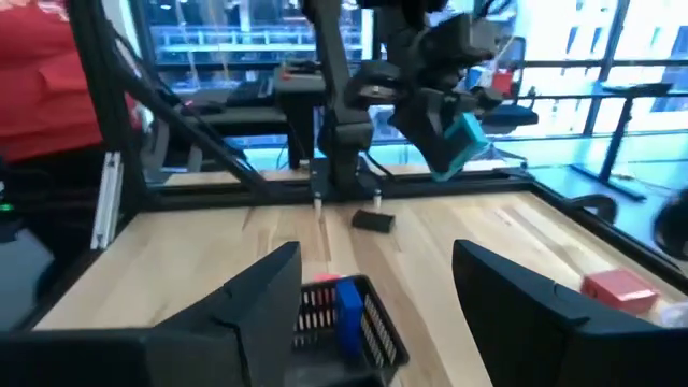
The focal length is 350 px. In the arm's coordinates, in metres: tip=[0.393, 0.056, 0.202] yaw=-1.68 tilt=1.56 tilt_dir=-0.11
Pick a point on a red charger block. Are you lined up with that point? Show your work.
Red charger block: pixel (615, 286)
Going straight down, the gripper lands: below the picture
Gap right in the picture: about 0.270 m
Gap up in the picture: about 0.221 m
Picture right, in the arm's axes = (cos(yaw), sin(yaw)) = (cos(-1.68), sin(-1.68)) = (-0.109, -0.994)
Picture up, in the arm's axes = (-sin(yaw), cos(yaw)) = (0.994, -0.109)
Move = gap right * picture right + gap up * picture up = 0.270 * (-0.109, -0.994) + 0.221 * (0.994, -0.109) = (0.190, -0.292) m
New position = tip + move = (0.393, 0.056) + (0.190, -0.292) = (0.583, -0.236) m
Distance to move = sqrt(0.190^2 + (-0.292)^2) = 0.348 m
Lined up (within 0.02 m)? 0.348 >= 0.02, so no
